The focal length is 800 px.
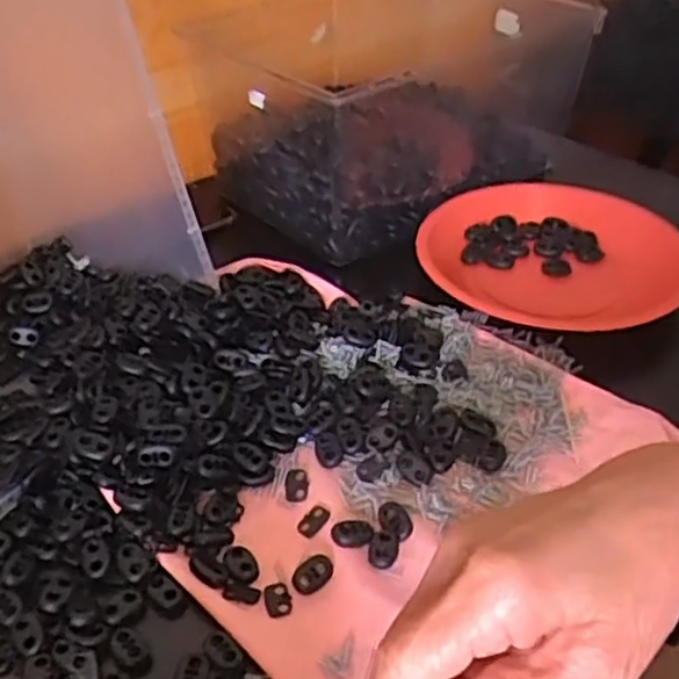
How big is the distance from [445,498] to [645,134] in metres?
0.604

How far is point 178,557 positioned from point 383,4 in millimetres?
636

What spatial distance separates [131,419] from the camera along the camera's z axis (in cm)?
45.0

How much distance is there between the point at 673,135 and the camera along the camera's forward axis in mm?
875

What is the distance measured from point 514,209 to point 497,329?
0.523 feet

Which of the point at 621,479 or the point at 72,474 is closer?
the point at 621,479

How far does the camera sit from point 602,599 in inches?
9.70

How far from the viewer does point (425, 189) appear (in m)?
0.651

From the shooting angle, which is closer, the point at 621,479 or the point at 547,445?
the point at 621,479

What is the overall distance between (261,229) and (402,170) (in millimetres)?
127

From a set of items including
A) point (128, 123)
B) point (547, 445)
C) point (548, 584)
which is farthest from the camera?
point (128, 123)

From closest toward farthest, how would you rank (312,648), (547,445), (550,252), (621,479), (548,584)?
1. (548,584)
2. (621,479)
3. (312,648)
4. (547,445)
5. (550,252)

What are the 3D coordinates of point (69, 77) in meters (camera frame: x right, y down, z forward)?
(-0.172, -0.167, 0.506)

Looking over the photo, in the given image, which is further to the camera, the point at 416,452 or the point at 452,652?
the point at 416,452

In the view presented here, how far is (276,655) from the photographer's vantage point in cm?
36.0

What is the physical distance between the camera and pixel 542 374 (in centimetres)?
50.9

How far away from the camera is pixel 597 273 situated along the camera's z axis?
598 mm

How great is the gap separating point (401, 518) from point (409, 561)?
2.4 centimetres

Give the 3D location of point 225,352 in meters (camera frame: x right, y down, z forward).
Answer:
(-0.071, 0.008, 0.495)

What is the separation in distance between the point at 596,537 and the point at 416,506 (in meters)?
0.180

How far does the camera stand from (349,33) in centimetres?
87.9

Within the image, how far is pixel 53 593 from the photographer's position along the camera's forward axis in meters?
0.374

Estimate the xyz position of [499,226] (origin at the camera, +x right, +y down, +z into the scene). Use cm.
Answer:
(12.9, -9.1, 64.6)
